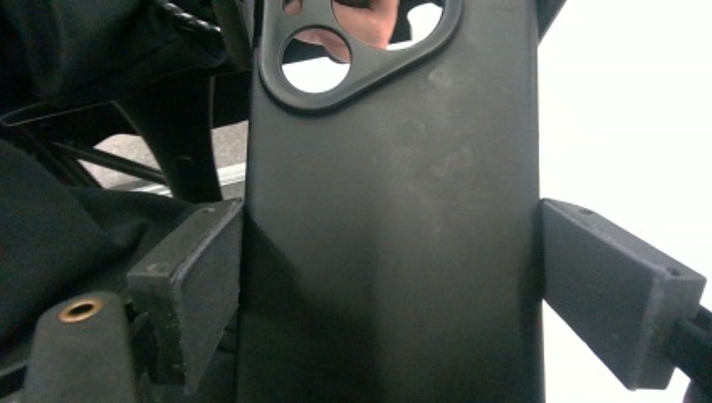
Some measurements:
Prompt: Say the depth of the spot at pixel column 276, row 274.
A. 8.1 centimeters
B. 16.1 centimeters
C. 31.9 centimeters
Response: A

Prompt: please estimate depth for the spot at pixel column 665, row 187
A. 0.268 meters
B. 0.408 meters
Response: A

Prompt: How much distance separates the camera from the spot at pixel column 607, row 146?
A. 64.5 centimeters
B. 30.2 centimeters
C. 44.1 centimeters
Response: B

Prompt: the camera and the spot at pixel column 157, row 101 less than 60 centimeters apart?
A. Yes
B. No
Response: A

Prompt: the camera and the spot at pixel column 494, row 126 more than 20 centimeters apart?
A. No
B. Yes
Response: A

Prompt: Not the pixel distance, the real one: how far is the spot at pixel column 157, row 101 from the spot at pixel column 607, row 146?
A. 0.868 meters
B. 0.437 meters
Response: B

